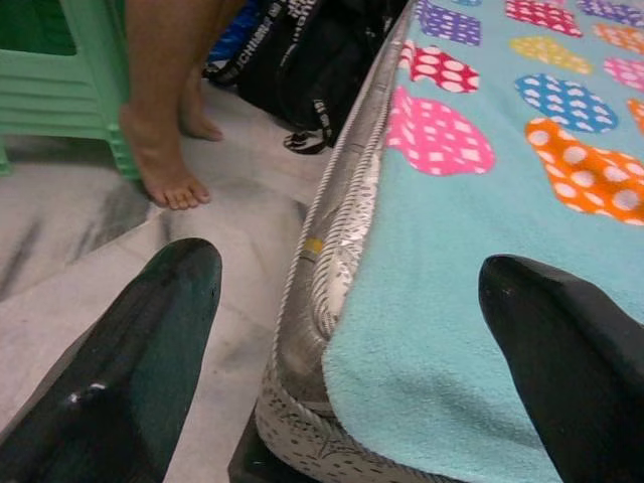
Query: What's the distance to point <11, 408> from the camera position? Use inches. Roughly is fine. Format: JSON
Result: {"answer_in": 23}
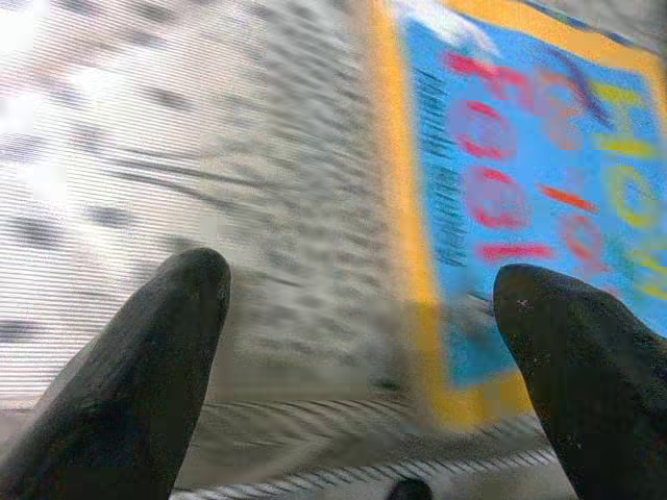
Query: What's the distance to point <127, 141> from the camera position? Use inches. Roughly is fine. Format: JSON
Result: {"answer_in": 4}
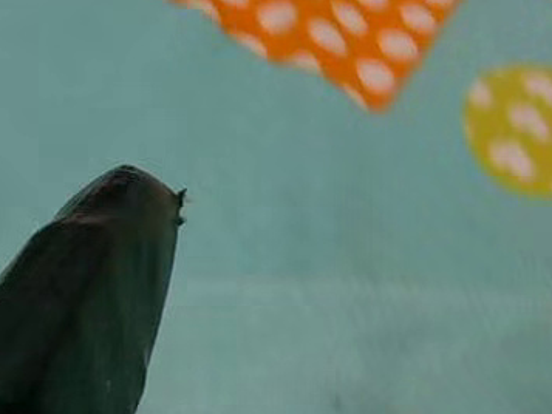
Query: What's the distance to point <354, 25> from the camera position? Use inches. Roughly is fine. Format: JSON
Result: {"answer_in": 12}
